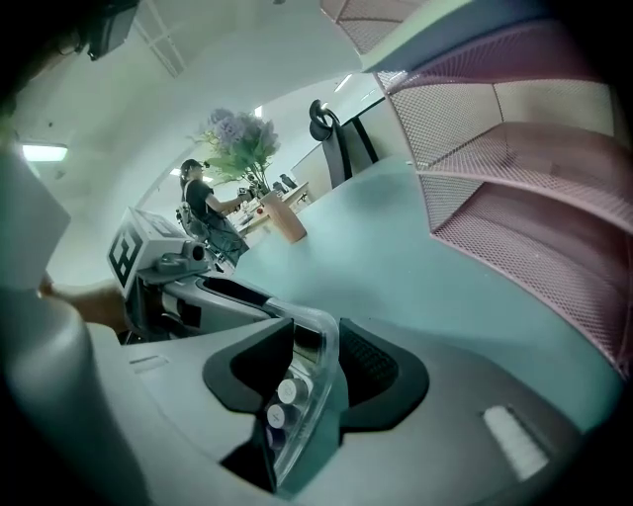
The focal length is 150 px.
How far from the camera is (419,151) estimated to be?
10.5 centimetres

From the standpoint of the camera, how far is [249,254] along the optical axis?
1.733ft

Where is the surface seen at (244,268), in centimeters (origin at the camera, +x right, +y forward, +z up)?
(-22.7, 43.1, -6.8)

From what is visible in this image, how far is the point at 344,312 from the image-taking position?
0.148 meters

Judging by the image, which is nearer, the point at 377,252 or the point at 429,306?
the point at 429,306

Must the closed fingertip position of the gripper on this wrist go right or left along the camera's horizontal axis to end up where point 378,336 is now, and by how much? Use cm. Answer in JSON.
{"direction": "right", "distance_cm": 3.8}

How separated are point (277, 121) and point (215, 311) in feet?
18.491

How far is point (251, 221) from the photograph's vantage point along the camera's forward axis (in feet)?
4.980

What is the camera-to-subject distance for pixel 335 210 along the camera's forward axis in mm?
395

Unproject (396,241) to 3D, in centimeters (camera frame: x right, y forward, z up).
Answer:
(10.5, 18.7, 0.6)

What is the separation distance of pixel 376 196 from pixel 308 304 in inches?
11.31

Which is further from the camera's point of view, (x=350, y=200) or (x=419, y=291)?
(x=350, y=200)

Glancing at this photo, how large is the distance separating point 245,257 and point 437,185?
22.61 inches

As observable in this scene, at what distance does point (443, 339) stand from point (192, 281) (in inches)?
8.77

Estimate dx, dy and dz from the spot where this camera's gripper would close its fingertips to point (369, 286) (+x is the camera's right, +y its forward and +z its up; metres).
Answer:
(0.064, 0.052, 0.009)

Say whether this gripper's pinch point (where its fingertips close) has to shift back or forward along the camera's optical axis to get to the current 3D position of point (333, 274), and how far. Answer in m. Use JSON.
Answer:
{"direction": "forward", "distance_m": 0.099}

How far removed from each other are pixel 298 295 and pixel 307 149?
549.2 cm

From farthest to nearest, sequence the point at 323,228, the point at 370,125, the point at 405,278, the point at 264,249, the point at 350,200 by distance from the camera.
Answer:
1. the point at 370,125
2. the point at 264,249
3. the point at 350,200
4. the point at 323,228
5. the point at 405,278

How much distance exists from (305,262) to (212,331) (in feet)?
0.620

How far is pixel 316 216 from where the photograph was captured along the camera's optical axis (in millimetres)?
444

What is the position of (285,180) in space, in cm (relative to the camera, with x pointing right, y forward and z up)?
(-108.4, 461.2, 218.3)

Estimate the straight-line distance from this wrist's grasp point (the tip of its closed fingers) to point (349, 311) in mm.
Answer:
59

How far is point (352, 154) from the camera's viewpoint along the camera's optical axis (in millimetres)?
769

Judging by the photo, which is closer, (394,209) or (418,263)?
(418,263)

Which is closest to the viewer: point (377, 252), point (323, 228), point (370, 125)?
point (377, 252)

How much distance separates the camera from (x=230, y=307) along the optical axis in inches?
4.09

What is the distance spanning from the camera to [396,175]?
14.60 inches
